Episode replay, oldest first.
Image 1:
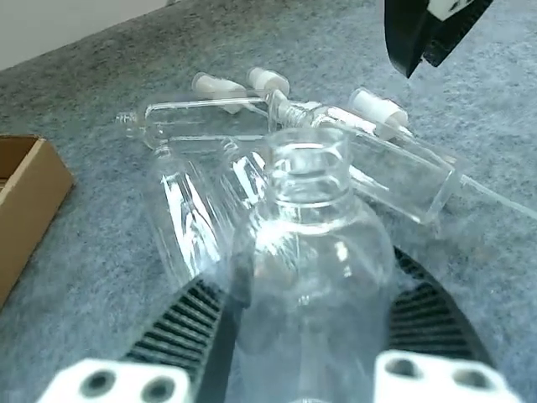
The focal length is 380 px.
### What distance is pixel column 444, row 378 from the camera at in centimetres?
7.2 centimetres.

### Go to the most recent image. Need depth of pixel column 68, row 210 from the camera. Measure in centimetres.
24.9 centimetres.

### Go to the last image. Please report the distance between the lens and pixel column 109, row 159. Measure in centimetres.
27.6 centimetres.

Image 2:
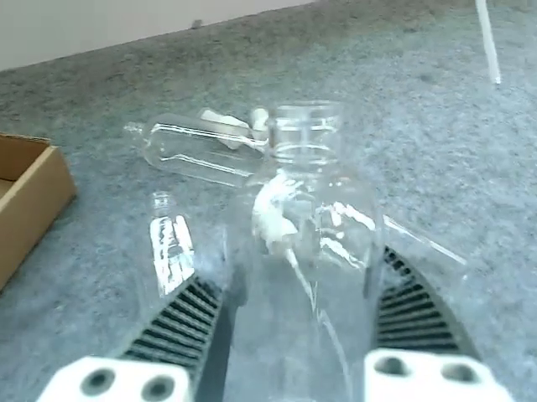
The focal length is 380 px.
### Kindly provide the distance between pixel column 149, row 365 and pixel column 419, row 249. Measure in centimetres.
19.6 centimetres.

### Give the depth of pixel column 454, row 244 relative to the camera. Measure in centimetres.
23.9 centimetres.

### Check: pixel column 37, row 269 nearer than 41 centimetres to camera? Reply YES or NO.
YES.

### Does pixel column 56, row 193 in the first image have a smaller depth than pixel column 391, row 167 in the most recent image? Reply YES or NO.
YES.

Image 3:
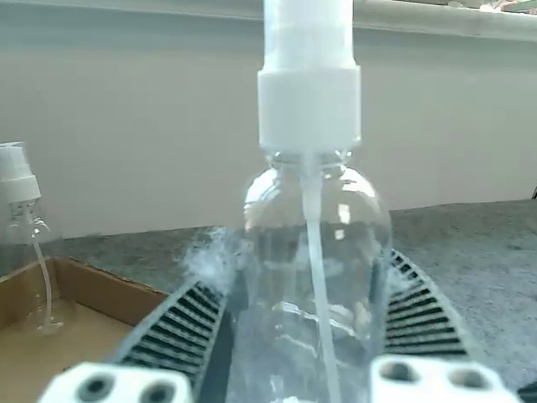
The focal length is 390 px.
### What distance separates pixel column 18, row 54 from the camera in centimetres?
36.0 centimetres.

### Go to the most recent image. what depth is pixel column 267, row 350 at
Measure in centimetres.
11.0 centimetres.

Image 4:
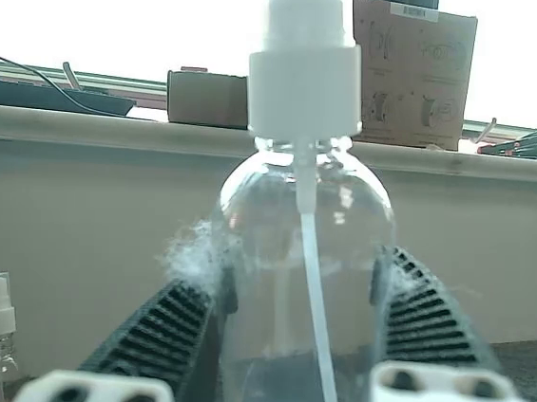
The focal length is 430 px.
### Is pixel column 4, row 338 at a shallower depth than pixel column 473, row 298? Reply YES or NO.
YES.

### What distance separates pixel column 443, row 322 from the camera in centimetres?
9.3 centimetres.

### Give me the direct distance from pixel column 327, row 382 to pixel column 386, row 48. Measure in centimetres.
52.0 centimetres.

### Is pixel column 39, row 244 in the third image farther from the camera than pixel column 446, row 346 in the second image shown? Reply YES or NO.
YES.

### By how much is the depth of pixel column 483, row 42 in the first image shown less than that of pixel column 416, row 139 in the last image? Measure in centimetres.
24.5 centimetres.

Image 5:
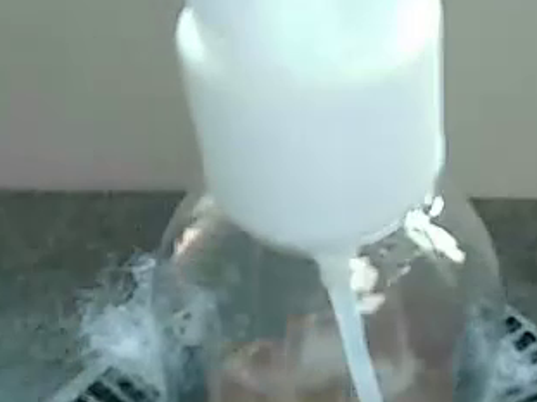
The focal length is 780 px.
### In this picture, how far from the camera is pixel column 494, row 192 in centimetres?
41.8 centimetres.

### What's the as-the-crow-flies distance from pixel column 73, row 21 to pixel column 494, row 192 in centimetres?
24.3 centimetres.

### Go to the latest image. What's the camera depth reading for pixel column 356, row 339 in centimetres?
9.5 centimetres.

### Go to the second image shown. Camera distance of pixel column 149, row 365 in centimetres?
7.8 centimetres.

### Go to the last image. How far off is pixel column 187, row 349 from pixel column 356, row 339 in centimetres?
2.3 centimetres.

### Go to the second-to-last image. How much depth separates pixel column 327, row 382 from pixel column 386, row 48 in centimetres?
44.2 centimetres.

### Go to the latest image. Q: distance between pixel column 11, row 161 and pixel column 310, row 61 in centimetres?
43.6 centimetres.

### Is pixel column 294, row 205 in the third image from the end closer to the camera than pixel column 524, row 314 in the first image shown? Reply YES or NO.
YES.

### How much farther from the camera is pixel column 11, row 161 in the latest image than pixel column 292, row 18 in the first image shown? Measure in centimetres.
10.0 centimetres.

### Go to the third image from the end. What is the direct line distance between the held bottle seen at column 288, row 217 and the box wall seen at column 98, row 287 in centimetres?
26.8 centimetres.

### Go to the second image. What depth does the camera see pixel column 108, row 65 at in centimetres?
37.8 centimetres.

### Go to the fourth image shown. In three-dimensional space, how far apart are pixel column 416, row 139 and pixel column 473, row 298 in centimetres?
22.8 centimetres.

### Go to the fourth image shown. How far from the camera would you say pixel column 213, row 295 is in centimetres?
11.0 centimetres.

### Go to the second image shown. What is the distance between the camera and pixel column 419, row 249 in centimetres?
23.5 centimetres.

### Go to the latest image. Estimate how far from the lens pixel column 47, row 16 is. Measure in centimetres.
41.8 centimetres.

